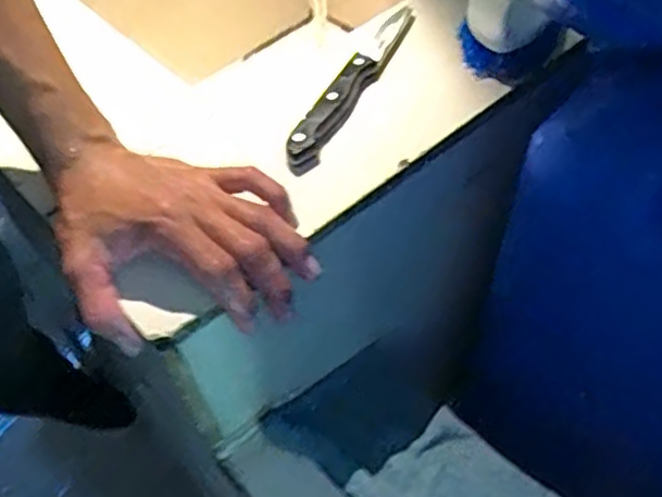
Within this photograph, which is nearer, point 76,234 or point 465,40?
point 76,234

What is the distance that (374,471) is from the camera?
0.479 meters

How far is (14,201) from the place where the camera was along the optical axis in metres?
0.835

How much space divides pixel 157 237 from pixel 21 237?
1.796 feet

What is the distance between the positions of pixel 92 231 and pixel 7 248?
1.711 feet

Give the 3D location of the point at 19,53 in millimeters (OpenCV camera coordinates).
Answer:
(-173, -108, 401)

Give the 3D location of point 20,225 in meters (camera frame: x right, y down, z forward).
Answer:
(-0.369, -0.027, 0.859)

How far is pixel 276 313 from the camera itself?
0.406 meters

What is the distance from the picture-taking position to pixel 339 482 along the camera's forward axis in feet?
1.566

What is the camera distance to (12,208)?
0.844m

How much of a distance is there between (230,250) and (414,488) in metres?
0.206

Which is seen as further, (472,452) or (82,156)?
(472,452)

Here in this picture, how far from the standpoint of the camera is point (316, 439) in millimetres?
488

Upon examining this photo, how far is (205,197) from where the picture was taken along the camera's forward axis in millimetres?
408

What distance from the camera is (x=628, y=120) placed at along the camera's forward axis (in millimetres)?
394

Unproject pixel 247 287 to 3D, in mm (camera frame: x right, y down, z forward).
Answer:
(-46, 21, 394)

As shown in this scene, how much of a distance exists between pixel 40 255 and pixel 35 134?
0.494 metres

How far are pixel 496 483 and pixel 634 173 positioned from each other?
218mm

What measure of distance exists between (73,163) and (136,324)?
102mm

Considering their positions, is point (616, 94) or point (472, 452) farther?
point (472, 452)

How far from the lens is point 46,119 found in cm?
41.1
